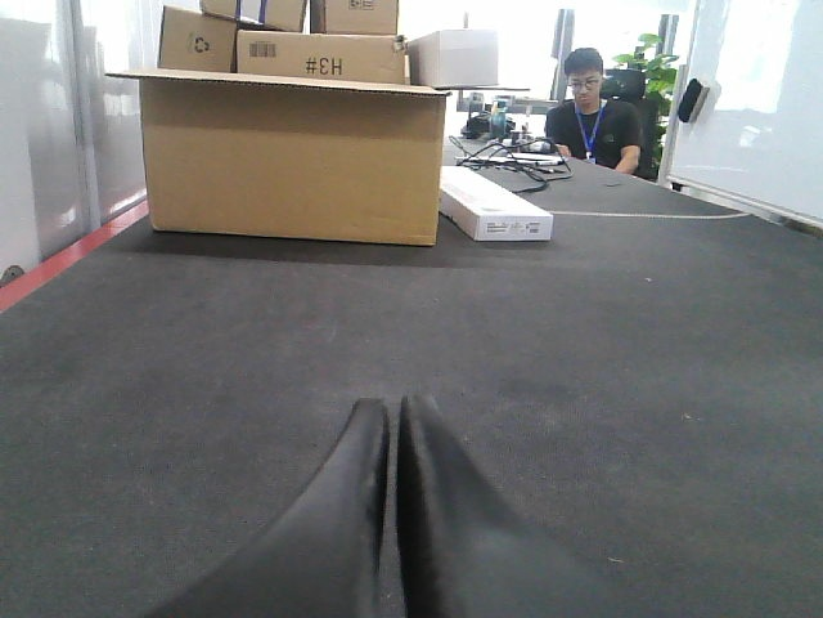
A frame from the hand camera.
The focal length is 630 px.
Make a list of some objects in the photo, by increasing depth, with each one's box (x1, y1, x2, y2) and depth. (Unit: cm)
white cardboard box: [409, 30, 499, 89]; 87.4 cm
small brown cardboard box: [237, 31, 406, 84]; 95.9 cm
small brown cardboard box: [158, 6, 237, 72]; 96.0 cm
large brown cardboard box: [112, 70, 445, 246]; 96.6 cm
white cardboard box: [440, 166, 553, 241]; 110.2 cm
whiteboard: [667, 0, 823, 224]; 147.7 cm
whiteboard eraser: [678, 79, 710, 122]; 170.5 cm

